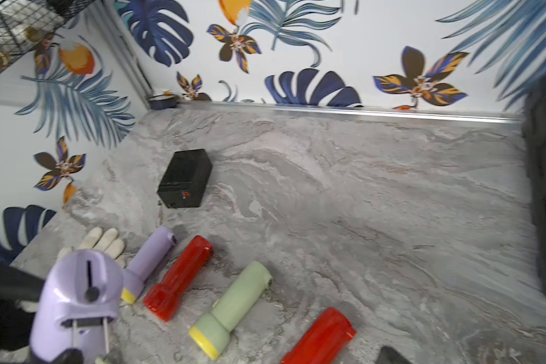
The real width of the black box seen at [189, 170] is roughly 3.1 inches.
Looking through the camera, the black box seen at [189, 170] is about 21.3 inches away.
